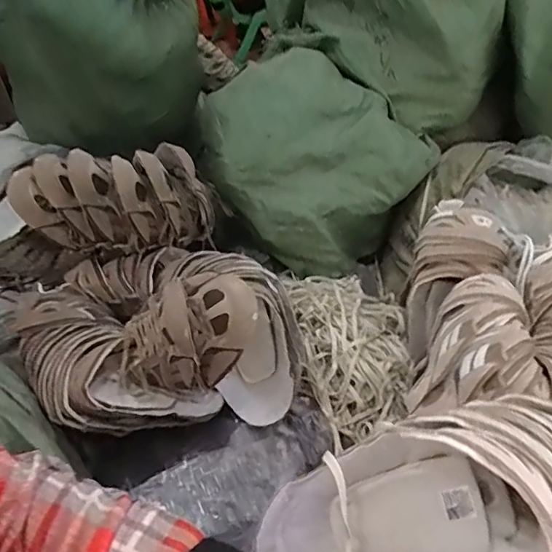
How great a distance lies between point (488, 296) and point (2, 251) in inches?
33.46

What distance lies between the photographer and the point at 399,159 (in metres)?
1.142

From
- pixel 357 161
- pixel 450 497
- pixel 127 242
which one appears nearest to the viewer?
pixel 450 497

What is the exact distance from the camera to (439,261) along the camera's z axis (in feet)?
2.852

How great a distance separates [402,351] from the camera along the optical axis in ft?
2.991

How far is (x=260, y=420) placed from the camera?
0.776 meters

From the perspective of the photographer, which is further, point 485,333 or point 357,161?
point 357,161

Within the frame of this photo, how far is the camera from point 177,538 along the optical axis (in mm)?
284

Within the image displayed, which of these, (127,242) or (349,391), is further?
(127,242)

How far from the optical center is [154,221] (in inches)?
37.53

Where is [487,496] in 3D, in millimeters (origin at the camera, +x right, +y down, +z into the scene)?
(190, 198, 457)

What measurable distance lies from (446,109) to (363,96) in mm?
287

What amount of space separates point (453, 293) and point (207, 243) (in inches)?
20.25

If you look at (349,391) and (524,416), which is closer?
(524,416)

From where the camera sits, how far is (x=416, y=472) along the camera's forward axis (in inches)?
17.72

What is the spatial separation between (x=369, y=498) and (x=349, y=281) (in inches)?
23.60

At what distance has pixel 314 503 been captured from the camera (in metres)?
0.463

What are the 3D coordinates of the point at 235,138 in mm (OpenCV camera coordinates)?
(-85, -290, 1068)

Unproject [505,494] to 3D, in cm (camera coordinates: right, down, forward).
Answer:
(20.6, 19.7, 45.7)

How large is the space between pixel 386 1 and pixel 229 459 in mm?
1200

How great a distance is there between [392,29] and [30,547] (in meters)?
1.398

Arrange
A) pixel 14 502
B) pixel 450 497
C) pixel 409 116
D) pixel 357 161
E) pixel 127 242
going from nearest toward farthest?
pixel 14 502 < pixel 450 497 < pixel 127 242 < pixel 357 161 < pixel 409 116

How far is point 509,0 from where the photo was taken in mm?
1391
